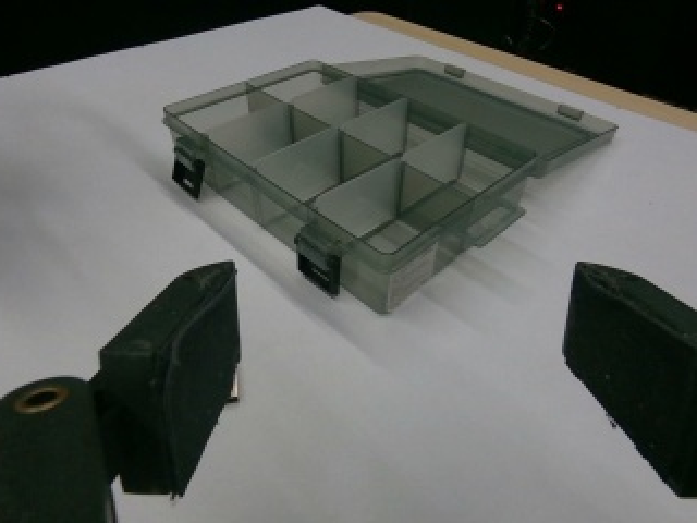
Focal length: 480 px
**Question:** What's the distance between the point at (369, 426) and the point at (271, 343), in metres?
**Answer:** 0.060 meters

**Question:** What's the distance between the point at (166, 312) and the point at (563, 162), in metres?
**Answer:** 0.314 meters

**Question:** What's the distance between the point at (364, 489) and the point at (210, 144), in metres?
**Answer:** 0.197 meters

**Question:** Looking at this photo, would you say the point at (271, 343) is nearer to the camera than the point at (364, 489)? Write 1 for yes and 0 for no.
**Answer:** 0

